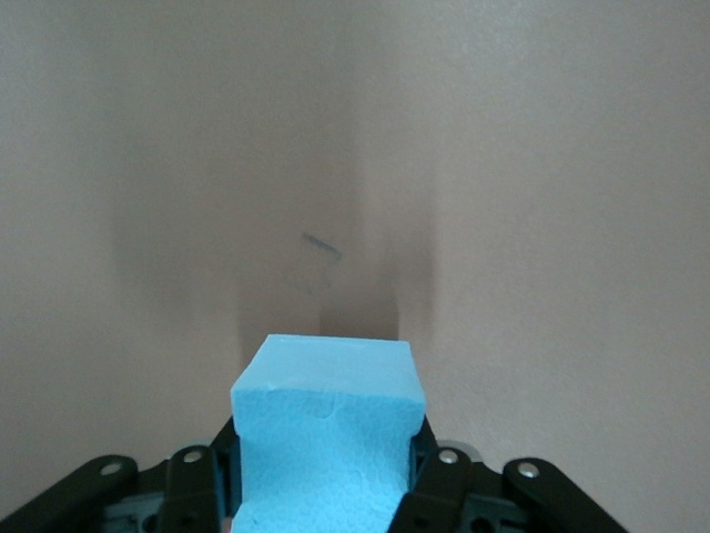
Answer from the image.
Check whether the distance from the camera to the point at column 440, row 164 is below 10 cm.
nope
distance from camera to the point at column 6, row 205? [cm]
20.0 cm
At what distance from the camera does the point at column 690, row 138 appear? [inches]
7.1 in
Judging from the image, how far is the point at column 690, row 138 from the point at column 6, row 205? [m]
0.307 m
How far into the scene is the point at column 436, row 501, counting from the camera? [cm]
9.0 cm
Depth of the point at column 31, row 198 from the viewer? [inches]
7.8 in
